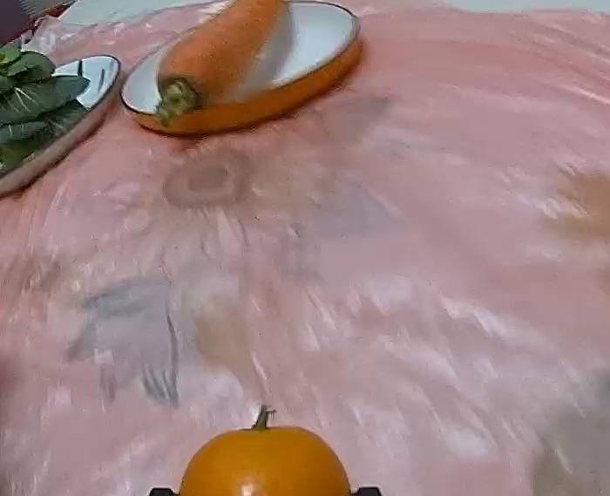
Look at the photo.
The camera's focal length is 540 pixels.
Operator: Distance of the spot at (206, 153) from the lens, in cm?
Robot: 30.0 centimetres
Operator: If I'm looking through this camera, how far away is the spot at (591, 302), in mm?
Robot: 177 millimetres
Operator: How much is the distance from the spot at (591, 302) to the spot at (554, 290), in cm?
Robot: 1.5 centimetres
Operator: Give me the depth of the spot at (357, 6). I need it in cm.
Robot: 39.0 centimetres
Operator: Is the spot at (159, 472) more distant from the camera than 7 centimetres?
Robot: yes
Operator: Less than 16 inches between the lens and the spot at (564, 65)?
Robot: yes
